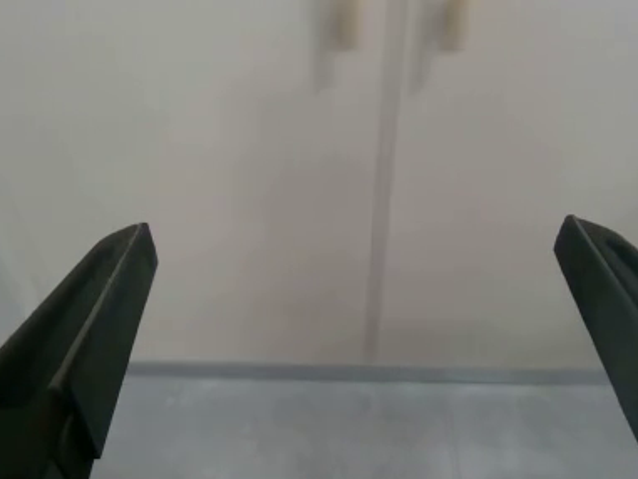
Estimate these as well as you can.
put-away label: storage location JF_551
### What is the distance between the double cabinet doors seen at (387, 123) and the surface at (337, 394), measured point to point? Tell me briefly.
About 47.8 centimetres apart.

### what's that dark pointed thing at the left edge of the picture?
it's one of the gripper's fingers.

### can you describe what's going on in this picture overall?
it's a slightly blurry view of pale, closed cabinet-style doors with tan handles near the top. a grey surface runs along the bottom, and dark gripper fingers poke in from the sides.

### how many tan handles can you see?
two

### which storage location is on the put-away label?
JF_551

